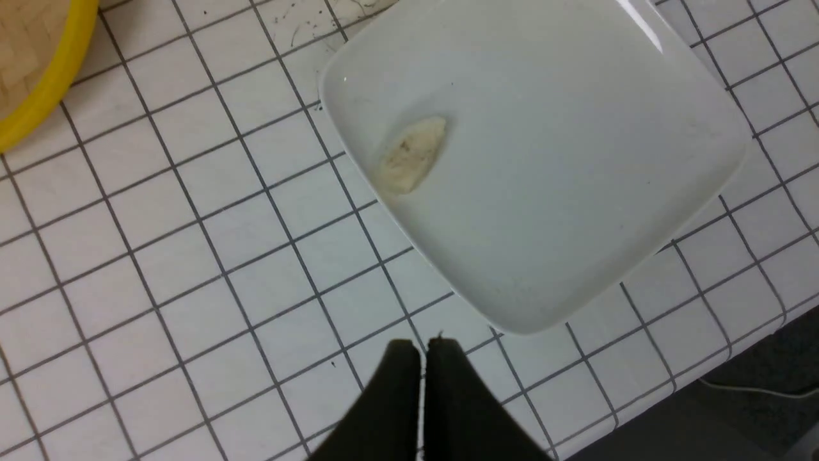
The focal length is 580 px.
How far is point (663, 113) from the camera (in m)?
0.415
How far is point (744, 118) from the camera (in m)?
0.401
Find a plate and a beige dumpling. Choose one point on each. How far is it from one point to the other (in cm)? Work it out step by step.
Plate: at (598, 139), depth ≈ 40.9 cm
Beige dumpling: at (407, 162), depth ≈ 37.3 cm
Offset in the image plane ≈ 13.6 cm
Depth offset = 40.9 - 37.3 = 3.6 cm
Straight-line distance = sqrt(offset in the image plane^2 + depth offset^2) = sqrt(13.6^2 + 3.6^2) = 14.1 cm
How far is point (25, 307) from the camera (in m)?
0.369
